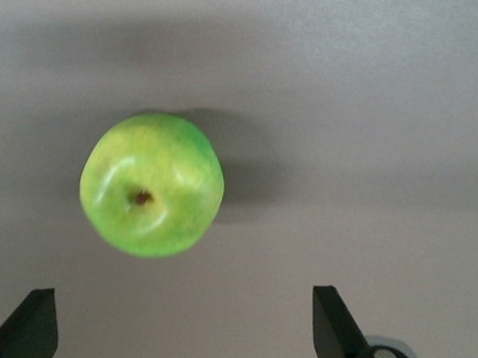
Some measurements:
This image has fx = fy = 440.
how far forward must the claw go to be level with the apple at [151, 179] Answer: 6.9 centimetres
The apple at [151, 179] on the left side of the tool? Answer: yes
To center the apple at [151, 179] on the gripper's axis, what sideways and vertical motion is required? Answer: left by 2.1 centimetres; up by 3.0 centimetres
